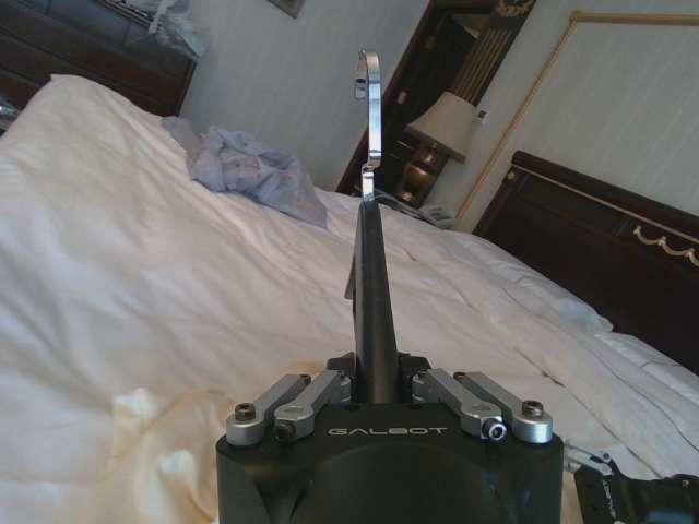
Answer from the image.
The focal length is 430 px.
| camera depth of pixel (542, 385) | 2.8ft |
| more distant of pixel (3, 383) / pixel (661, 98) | pixel (661, 98) |
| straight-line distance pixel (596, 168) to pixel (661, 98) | 1.3ft |
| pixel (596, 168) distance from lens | 6.9ft |
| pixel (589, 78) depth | 7.4ft |
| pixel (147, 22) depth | 8.1ft |
